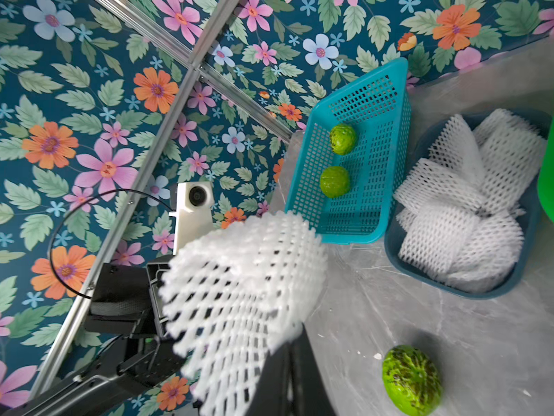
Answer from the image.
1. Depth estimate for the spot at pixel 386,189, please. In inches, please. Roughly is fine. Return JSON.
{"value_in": 14}
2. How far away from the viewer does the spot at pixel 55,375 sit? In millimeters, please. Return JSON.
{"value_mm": 578}
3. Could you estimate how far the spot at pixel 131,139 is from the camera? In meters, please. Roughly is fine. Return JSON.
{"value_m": 0.66}
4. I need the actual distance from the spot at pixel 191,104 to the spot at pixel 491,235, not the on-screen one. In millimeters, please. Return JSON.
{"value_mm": 793}
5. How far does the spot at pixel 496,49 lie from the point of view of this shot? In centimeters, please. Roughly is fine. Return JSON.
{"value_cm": 40}
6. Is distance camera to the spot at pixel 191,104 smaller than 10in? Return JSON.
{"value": false}
